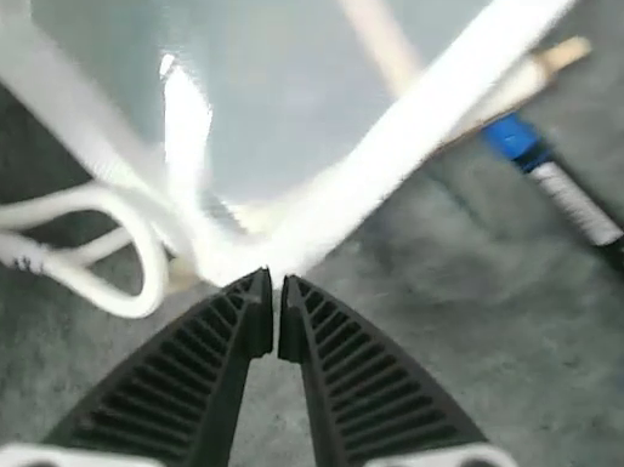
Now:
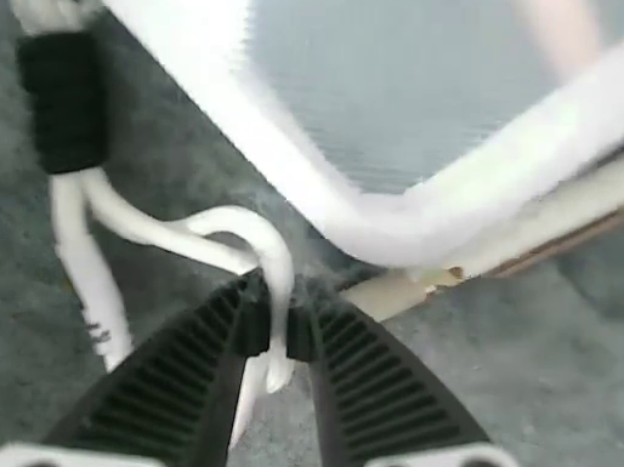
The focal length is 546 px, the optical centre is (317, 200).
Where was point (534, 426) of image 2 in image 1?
[437, 349]
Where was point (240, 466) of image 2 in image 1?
hidden
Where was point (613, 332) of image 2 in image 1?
[502, 257]
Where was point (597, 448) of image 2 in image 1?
[497, 373]
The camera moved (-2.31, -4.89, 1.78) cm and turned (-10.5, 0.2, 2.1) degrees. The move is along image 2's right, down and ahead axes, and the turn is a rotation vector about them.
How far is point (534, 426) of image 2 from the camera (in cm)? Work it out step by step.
In image 1: (437, 349)
Lens distortion: small
Corrected for the turn = (437, 349) rotated by (10.5, -0.2, -2.1) degrees = (435, 241)
Disparity in y = 241 - 426 = -185 px
Pixels from centre = 241 - 200 = 41 px
Depth = (focal length * move down - pixels from centre * move ahead) / disparity = (546 * (-4.89) - 41 * 1.78) / (-185) = (-2669.94 - 72.98) / (-185) = -2742.92 / (-185) = 14.8 cm
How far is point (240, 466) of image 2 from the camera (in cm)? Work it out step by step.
In image 1: hidden, so can't triangulate
Estimated depth ~ 16.0 cm
